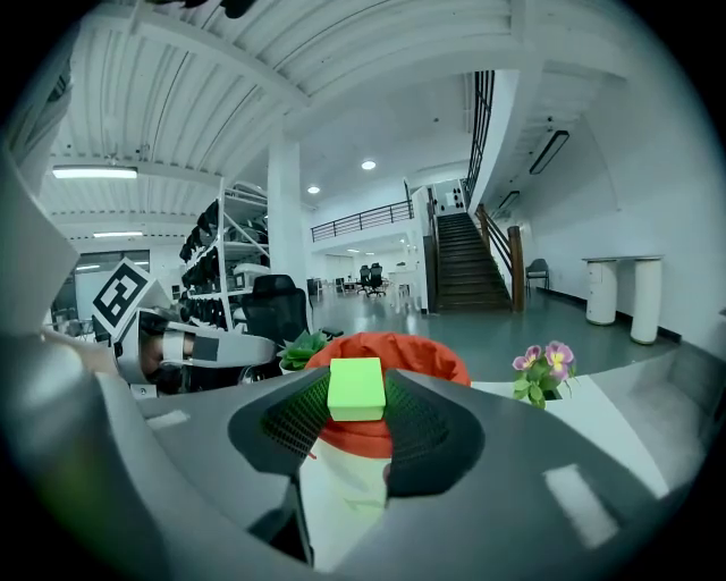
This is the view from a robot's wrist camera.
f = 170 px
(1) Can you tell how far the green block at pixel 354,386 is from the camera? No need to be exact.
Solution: The camera is 10 centimeters from the green block at pixel 354,386.
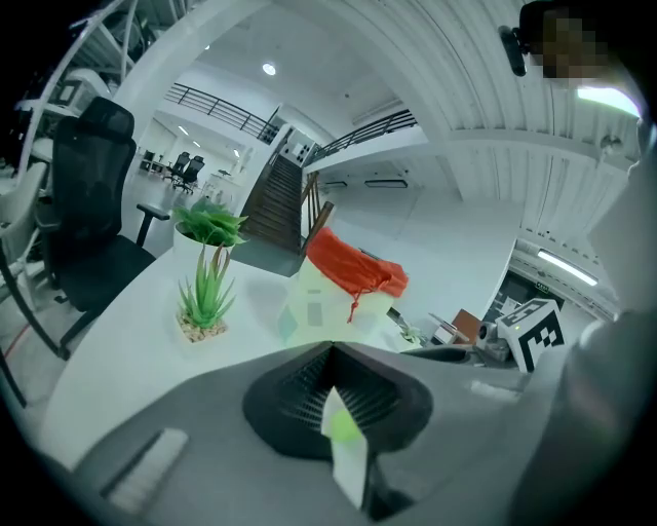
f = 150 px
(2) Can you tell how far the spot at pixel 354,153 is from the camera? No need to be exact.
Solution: The camera is 268 centimeters from the spot at pixel 354,153.
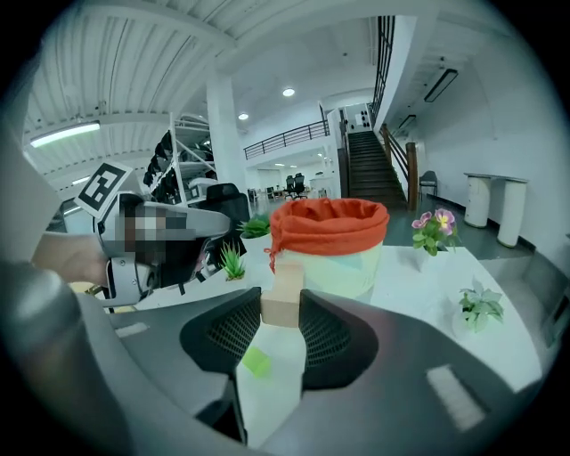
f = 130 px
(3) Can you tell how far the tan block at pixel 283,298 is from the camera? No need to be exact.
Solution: The camera is 10 centimeters from the tan block at pixel 283,298.
